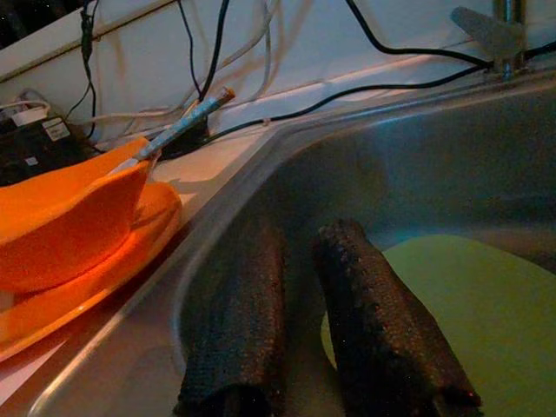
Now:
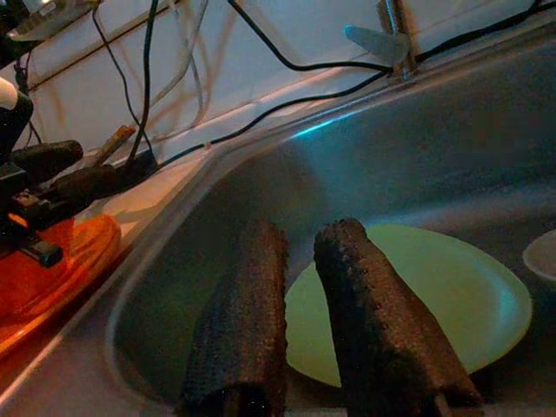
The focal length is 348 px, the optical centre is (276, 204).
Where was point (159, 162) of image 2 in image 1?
[212, 132]
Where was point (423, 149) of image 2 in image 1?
[514, 160]
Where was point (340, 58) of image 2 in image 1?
[430, 45]
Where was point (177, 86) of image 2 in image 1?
[247, 54]
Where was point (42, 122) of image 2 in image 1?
[100, 75]
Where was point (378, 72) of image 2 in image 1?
[473, 66]
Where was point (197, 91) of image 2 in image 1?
[266, 61]
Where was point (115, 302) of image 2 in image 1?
[178, 283]
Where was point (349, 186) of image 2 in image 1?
[419, 187]
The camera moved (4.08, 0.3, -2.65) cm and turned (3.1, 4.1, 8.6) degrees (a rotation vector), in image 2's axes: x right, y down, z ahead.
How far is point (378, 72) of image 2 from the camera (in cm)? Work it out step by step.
Match in image 1: (473, 66)
Lens distortion: small
With the camera's turn undone = (473, 66) rotated by (-3.1, -4.1, -8.6) degrees = (418, 67)
Shift in x = 418 - 378 = 40 px
Pixels from centre = 418 - 276 = 142 px
Depth = (focal length * move right - pixels from centre * move ahead) / shift = (348 * 4.08 - 142 * (-2.65)) / 40 = (1419.84 - (-376.3)) / 40 = 1796.14 / 40 = 44.9 cm
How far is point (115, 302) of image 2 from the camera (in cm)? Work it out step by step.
Match in image 1: (178, 283)
Lens distortion: small
With the camera's turn undone = (178, 283) rotated by (-3.1, -4.1, -8.6) degrees = (164, 321)
Shift in x = 164 - 115 = 49 px
Pixels from centre = 164 - 276 = -112 px
Depth = (focal length * move right - pixels from centre * move ahead) / shift = (348 * 4.08 - (-112) * (-2.65)) / 49 = (1419.84 - 296.8) / 49 = 1123.04 / 49 = 22.9 cm
